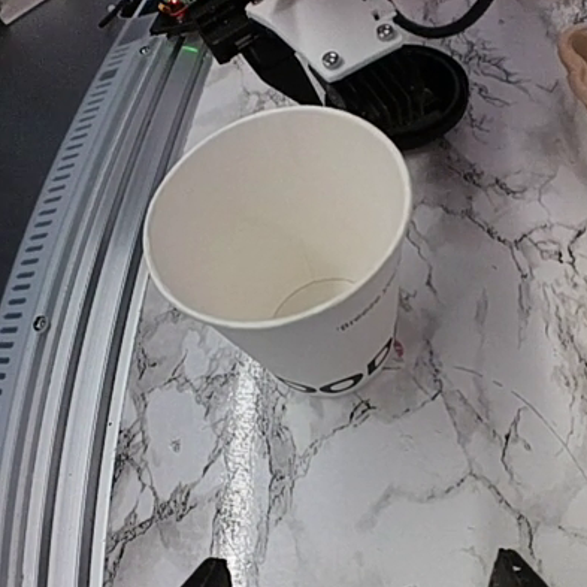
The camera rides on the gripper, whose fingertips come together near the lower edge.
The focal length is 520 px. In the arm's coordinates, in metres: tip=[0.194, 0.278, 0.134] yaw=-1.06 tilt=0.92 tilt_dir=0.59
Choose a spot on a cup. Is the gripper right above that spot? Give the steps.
Cup: at (275, 226)
Going straight down, the gripper lands at: (391, 572)
Gap right in the image: about -0.042 m
Gap up in the image: about 0.139 m
Image right, in the arm's axes = (cos(yaw), sin(yaw)) = (cos(-1.06), sin(-1.06)) = (0.489, -0.872)
Image up, in the arm's axes = (-sin(yaw), cos(yaw)) = (0.872, 0.489)
Move = gap right * image right + gap up * image up = -0.042 * (0.489, -0.872) + 0.139 * (0.872, 0.489) = (0.101, 0.105) m
New position = tip + move = (0.194, 0.278) + (0.101, 0.105) = (0.295, 0.383) m
Distance to move = sqrt(0.101^2 + 0.105^2) = 0.146 m
Lined up (within 0.02 m)? 0.146 >= 0.02, so no
